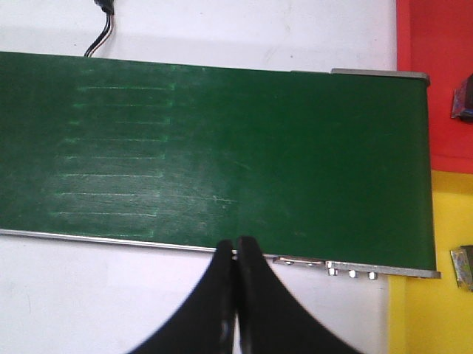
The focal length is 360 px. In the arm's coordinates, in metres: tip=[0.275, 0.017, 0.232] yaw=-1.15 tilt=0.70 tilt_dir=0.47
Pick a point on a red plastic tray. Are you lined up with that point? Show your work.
Red plastic tray: pixel (434, 27)
Where the gripper would land if lowered vertically: (251, 283)
Gap right in the picture ≈ 0.198 m
Gap up in the picture ≈ 0.254 m
Picture right, in the arm's axes = (cos(yaw), sin(yaw)) = (cos(-1.15), sin(-1.15)) = (0.408, -0.913)
Picture up, in the arm's axes = (-sin(yaw), cos(yaw)) = (0.913, 0.408)
Move = gap right × picture right + gap up × picture up = 0.198 × (0.408, -0.913) + 0.254 × (0.913, 0.408) = (0.313, -0.077) m
Goal = tip + move = (0.275, 0.017) + (0.313, -0.077) = (0.588, -0.060) m
Length of the move = √(0.313² + (-0.077)²) = 0.322 m
Lined up (within 0.02 m)? 0.322 ≥ 0.02, so no
